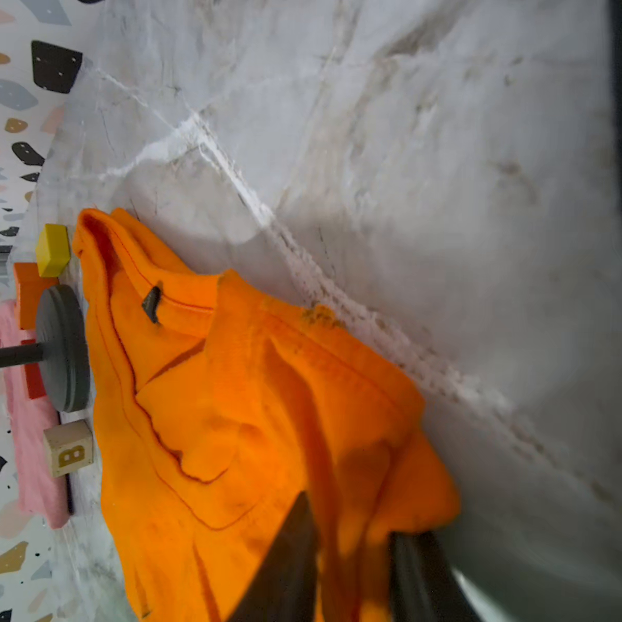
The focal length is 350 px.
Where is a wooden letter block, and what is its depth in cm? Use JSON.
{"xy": [70, 437], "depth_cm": 31.0}
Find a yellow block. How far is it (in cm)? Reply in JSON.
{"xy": [53, 242], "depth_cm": 30.3}
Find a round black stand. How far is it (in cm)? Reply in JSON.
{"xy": [56, 353], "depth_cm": 29.5}
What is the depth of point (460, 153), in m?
0.08
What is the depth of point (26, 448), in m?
0.45
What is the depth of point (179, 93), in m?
0.16
